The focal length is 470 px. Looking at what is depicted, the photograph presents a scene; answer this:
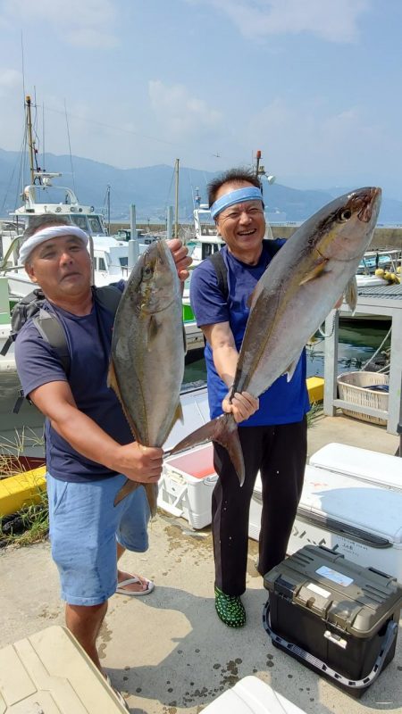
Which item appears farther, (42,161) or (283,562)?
(42,161)

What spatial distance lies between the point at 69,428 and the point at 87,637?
1.10 m

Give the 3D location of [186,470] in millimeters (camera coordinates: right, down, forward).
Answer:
(-127, 978, 4055)

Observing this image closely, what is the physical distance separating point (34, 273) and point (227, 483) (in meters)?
1.49

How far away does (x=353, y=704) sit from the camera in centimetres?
221

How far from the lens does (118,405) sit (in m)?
2.26

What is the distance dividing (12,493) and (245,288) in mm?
2722

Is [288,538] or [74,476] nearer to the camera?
[74,476]

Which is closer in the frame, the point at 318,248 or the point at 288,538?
the point at 318,248

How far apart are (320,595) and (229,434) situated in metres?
0.93

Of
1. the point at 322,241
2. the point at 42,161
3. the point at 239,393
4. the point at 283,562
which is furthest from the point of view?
the point at 42,161

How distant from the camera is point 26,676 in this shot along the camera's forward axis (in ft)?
5.66

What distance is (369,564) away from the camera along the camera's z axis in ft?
9.20

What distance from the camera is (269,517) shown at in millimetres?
2852

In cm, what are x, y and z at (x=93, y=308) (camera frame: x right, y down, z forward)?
(-52, -24, 228)

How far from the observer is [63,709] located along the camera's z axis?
5.25 feet

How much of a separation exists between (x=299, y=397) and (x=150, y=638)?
1606 mm

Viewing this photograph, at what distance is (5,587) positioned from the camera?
3.14m

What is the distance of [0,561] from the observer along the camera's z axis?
3.42 m

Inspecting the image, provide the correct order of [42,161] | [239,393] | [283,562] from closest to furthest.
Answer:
[239,393]
[283,562]
[42,161]

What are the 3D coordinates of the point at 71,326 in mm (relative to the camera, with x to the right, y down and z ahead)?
(-587, -140, 2148)

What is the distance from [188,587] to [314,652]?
98cm

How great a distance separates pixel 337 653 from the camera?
2258 mm
